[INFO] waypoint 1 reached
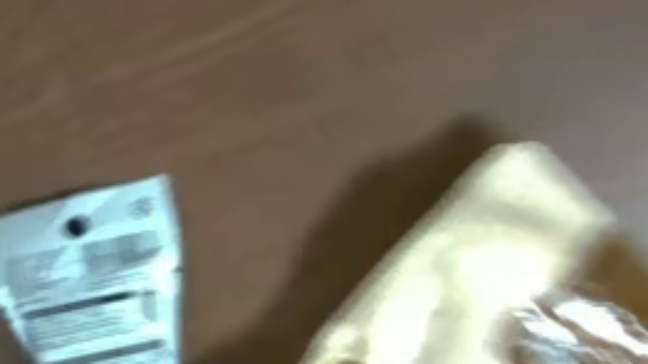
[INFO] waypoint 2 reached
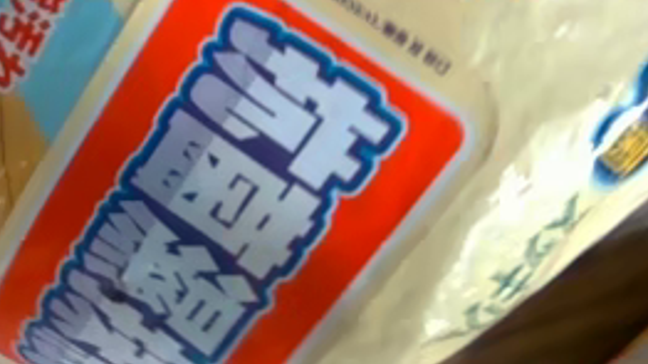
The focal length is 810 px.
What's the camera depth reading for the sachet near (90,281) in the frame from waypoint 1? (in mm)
316 millimetres.
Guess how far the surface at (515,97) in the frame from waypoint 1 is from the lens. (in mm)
It's roughly 337 millimetres from the lens.
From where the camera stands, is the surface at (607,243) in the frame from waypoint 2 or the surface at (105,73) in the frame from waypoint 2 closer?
The surface at (105,73) in the frame from waypoint 2 is closer to the camera.
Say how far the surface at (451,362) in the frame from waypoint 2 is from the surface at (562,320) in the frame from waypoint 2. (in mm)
About 24 millimetres apart.
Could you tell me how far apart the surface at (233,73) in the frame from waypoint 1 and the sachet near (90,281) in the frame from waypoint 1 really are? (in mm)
That's roughly 103 millimetres.
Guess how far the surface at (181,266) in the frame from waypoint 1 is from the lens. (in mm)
336 millimetres.
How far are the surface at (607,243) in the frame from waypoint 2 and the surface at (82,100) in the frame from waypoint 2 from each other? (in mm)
roughly 115 millimetres
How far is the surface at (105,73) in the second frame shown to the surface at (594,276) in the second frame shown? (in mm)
Looks like 117 millimetres.
